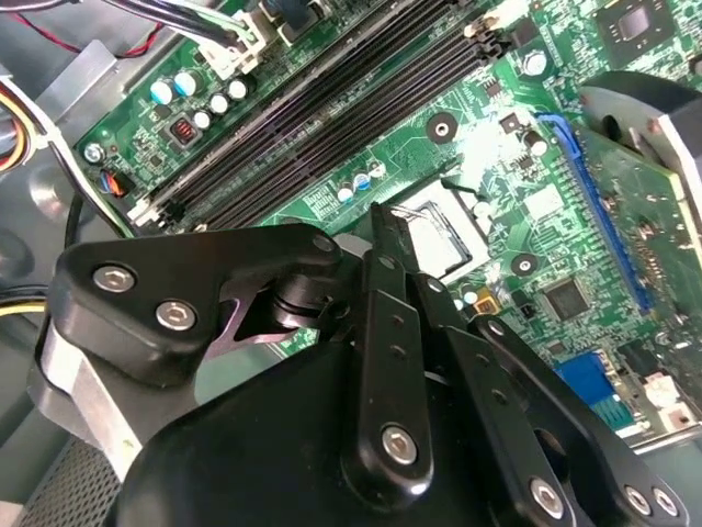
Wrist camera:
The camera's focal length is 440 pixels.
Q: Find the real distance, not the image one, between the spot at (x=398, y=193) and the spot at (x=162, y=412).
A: 5.2 inches
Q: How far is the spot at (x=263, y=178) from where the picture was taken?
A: 6.8 inches
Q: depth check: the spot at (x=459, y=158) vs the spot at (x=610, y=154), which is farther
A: the spot at (x=459, y=158)
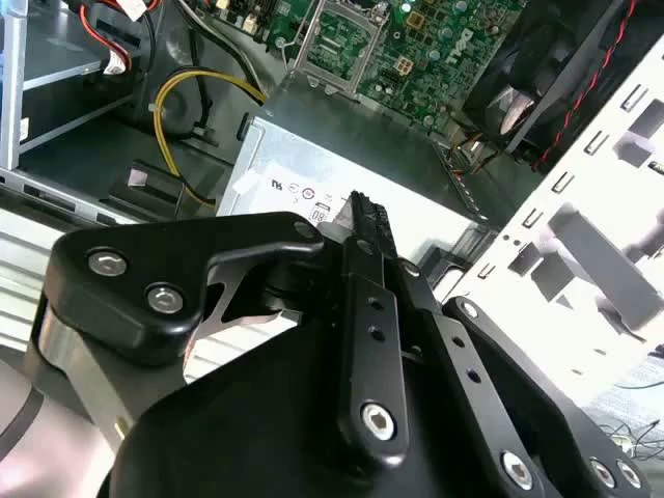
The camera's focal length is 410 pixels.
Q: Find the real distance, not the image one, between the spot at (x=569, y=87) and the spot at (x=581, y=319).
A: 14.3 inches
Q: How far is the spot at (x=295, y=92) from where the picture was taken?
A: 10.7 inches
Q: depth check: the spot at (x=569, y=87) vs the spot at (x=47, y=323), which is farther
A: the spot at (x=569, y=87)
